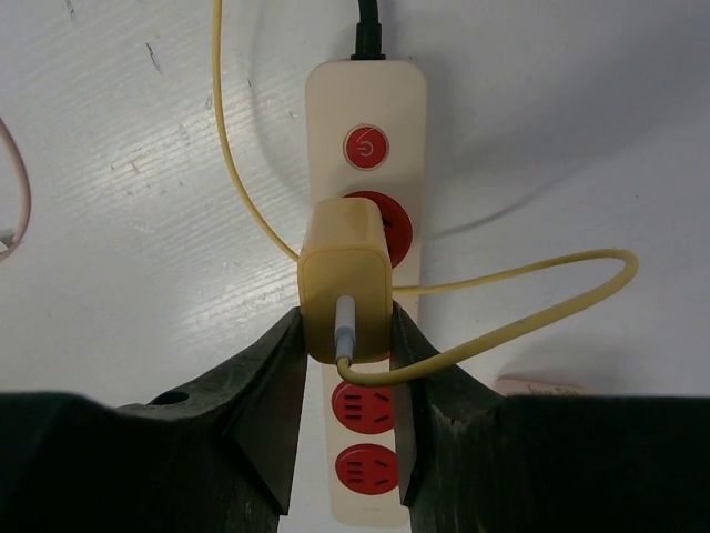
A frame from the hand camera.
### Which one's further back, the spot at (249, 393) or the spot at (58, 303)? Tell me briefly.
Looks like the spot at (58, 303).

### i need the depth for the spot at (586, 181)
Use cm. Tell me briefly.
Roughly 19.4 cm.

### Depth reading at the spot at (642, 271)? Use cm. Tell me briefly.
Close to 20.9 cm.

